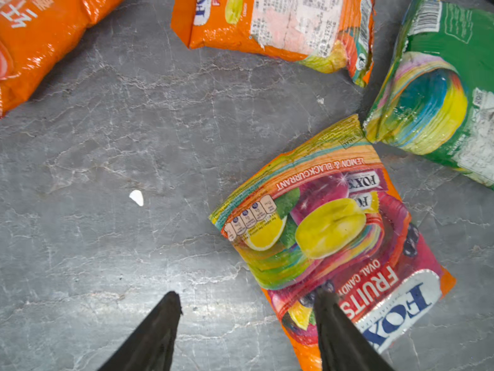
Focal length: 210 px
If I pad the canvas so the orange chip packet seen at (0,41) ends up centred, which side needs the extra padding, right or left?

Left

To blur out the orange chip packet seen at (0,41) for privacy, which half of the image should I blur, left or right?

Left

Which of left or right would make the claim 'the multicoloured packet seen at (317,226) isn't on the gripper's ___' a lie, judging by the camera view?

Right

